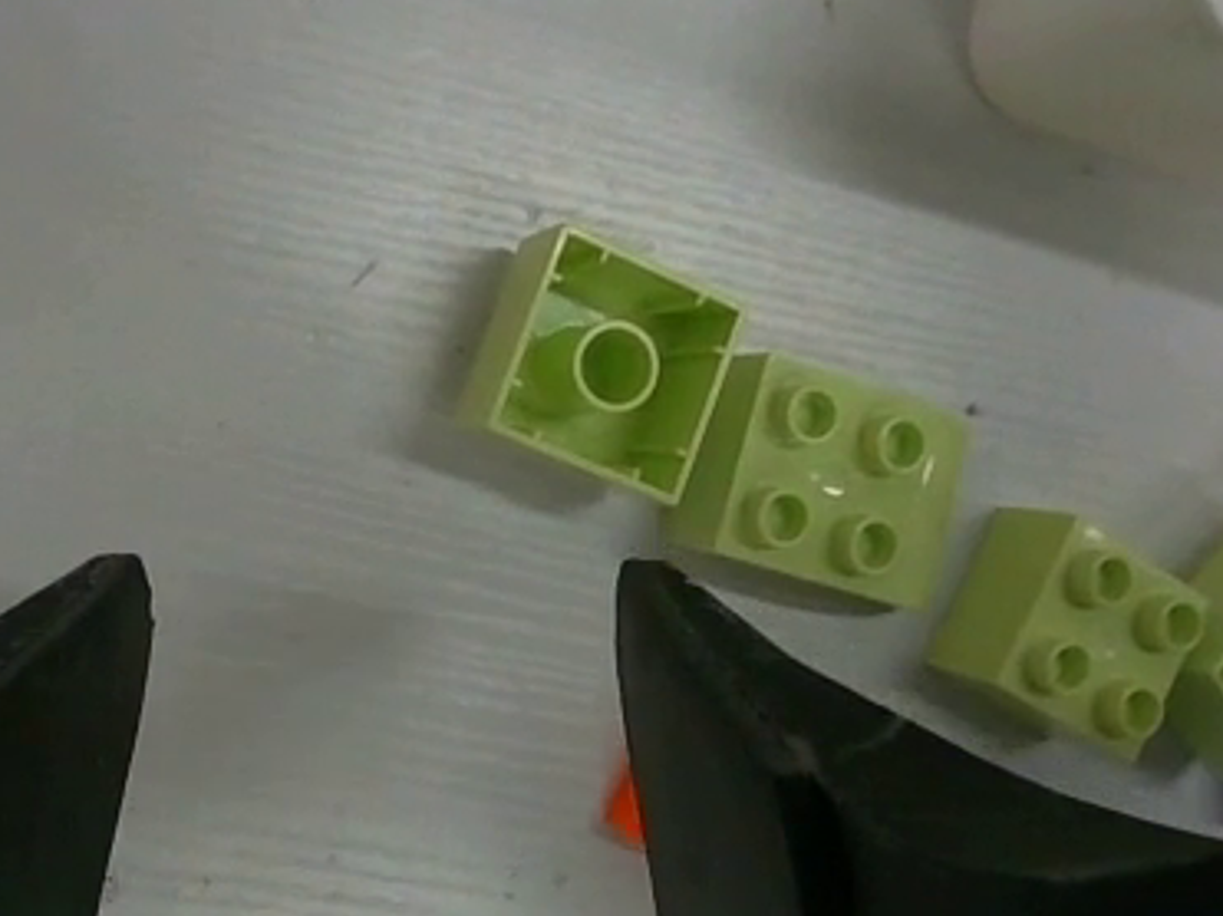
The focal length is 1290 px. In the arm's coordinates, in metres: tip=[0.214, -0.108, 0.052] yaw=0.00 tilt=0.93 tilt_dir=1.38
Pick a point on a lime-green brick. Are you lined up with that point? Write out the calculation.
Lime-green brick: pixel (825, 476)
Going straight down, the gripper lands at: (331, 560)
Offset right in the image ≈ 0.072 m
Offset up in the image ≈ 0.012 m
Image right, in the arm's axes = (cos(yaw), sin(yaw)) = (cos(0.00), sin(0.00)) = (1.000, 0.000)
Image up, in the arm's axes = (-sin(yaw), cos(yaw)) = (0.000, 1.000)
Move = offset right * image right + offset up * image up = 0.072 * (1.000, 0.000) + 0.012 * (0.000, 1.000) = (0.072, 0.012) m
Target = tip + move = (0.214, -0.108) + (0.072, 0.012) = (0.286, -0.096) m
Distance to move = sqrt(0.072^2 + 0.012^2) = 0.073 m
Lined up (within 0.02 m)? 0.073 >= 0.02, so no
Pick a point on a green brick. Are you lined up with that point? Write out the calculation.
Green brick: pixel (598, 370)
Going straight down, the gripper lands at: (331, 560)
Offset right in the image ≈ 0.037 m
Offset up in the image ≈ 0.028 m
Image right, in the arm's axes = (cos(yaw), sin(yaw)) = (cos(0.00), sin(0.00)) = (1.000, 0.000)
Image up, in the arm's axes = (-sin(yaw), cos(yaw)) = (0.000, 1.000)
Move = offset right * image right + offset up * image up = 0.037 * (1.000, 0.000) + 0.028 * (0.000, 1.000) = (0.037, 0.028) m
Target = tip + move = (0.214, -0.108) + (0.037, 0.028) = (0.251, -0.080) m
Distance to move = sqrt(0.037^2 + 0.028^2) = 0.046 m
Lined up (within 0.02 m)? 0.046 >= 0.02, so no
